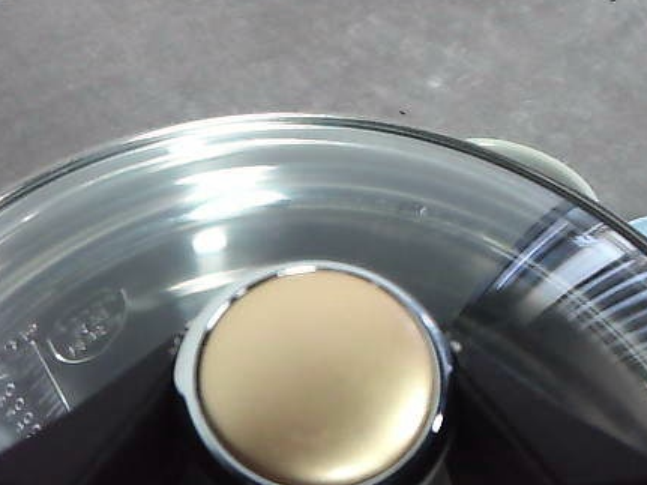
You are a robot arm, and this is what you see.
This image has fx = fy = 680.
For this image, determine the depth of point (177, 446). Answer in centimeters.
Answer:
11cm
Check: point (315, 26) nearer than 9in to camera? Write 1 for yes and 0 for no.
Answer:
0
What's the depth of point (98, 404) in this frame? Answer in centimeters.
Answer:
10cm
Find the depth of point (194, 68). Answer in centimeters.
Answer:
47cm
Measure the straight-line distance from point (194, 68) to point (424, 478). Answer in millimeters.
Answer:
416mm
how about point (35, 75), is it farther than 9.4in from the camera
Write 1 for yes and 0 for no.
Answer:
1
